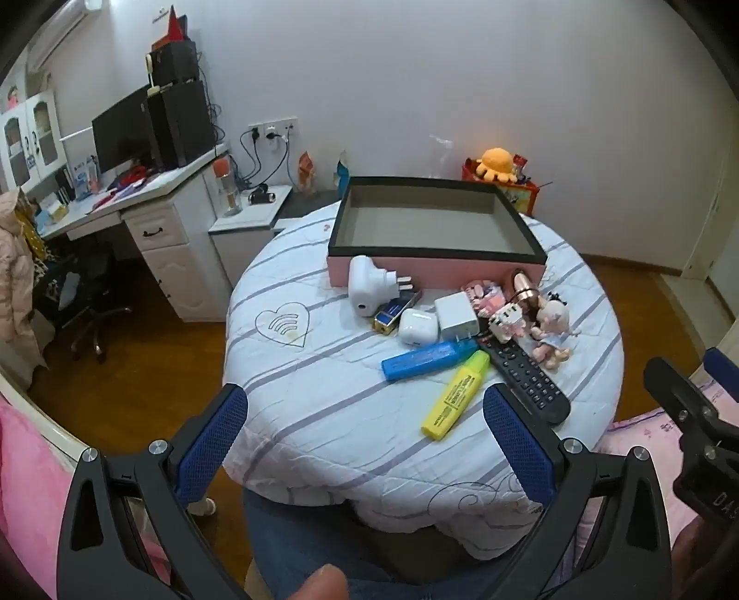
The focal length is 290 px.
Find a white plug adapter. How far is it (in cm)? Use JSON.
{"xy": [373, 286], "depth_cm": 30.1}
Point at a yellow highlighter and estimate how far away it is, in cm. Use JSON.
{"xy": [460, 390], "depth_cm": 24.0}
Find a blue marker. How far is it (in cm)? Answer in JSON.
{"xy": [442, 355], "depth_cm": 27.0}
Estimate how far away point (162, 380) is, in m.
1.047
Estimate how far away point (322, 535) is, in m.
0.288
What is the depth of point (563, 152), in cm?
104.9
